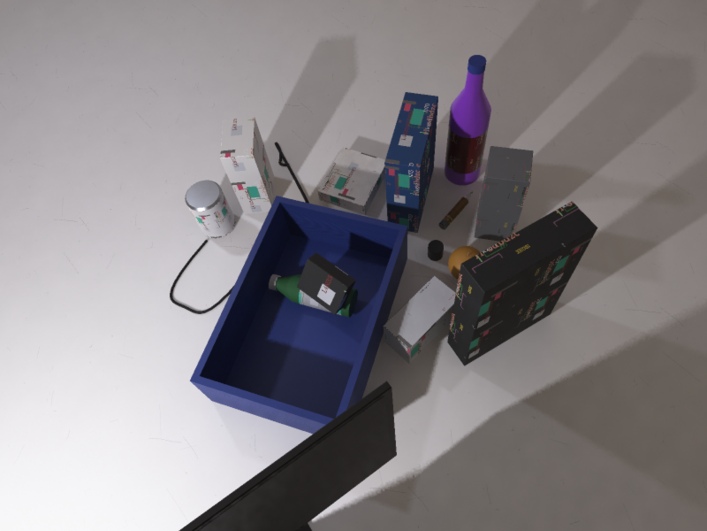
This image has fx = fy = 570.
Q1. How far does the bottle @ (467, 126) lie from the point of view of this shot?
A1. about 1059 millimetres

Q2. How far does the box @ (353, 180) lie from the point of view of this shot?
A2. about 1203 millimetres

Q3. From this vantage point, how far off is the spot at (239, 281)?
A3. about 1010 millimetres

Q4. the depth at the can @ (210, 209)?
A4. about 1111 millimetres

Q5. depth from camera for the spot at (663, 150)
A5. about 1217 millimetres

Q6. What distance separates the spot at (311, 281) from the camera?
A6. about 1021 millimetres

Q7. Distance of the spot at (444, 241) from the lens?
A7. about 1154 millimetres

